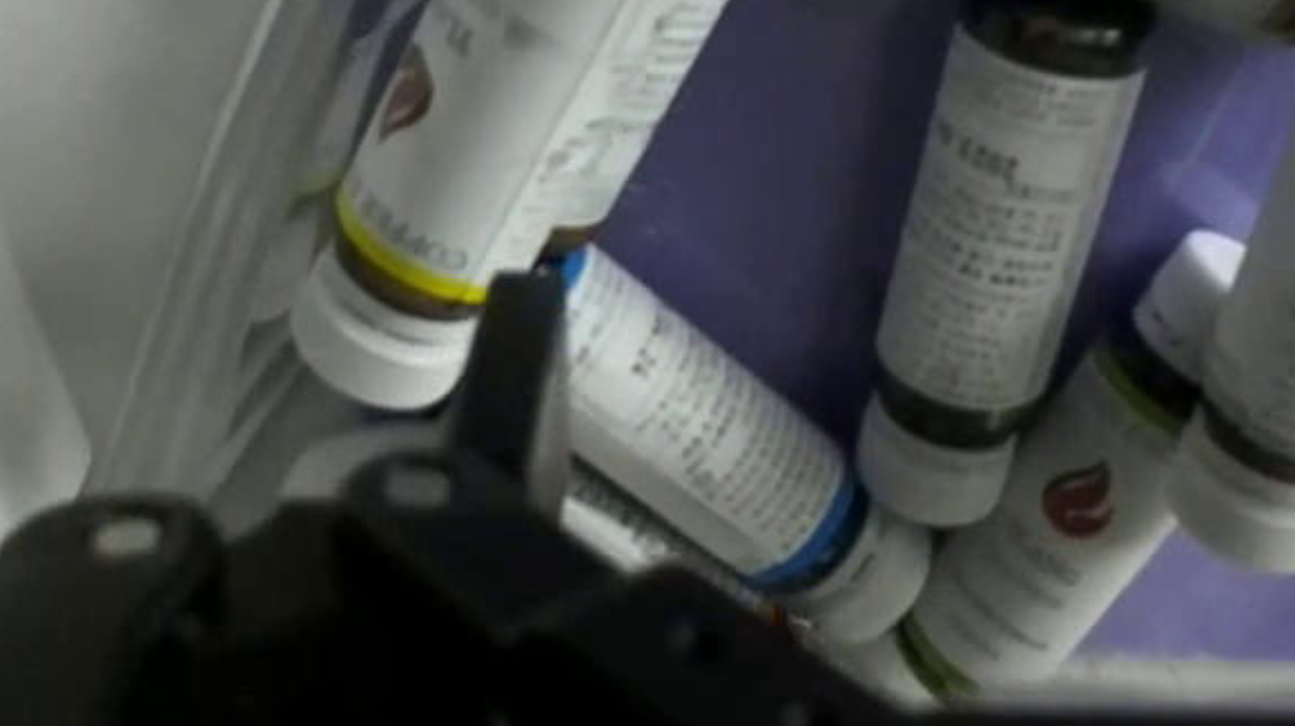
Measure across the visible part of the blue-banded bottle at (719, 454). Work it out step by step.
Real size ≈ 2.4 cm
Endpoints: (667, 520), (772, 390)
Apparent size = √((772 − 667)² + (520 − 390)²) = 167 px
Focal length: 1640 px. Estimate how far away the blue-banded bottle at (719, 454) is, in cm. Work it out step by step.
Depth = focal length × real size ÷ apparent size = 1640 × 2.4 ÷ 167 = 23.6 cm
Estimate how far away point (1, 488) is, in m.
0.23
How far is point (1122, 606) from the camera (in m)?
0.27
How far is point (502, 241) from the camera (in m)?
0.18
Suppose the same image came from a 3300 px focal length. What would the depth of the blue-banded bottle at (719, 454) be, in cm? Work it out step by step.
Depth = focal length × real size ÷ apparent size = 3300 × 2.4 ÷ 167 = 47.4 cm
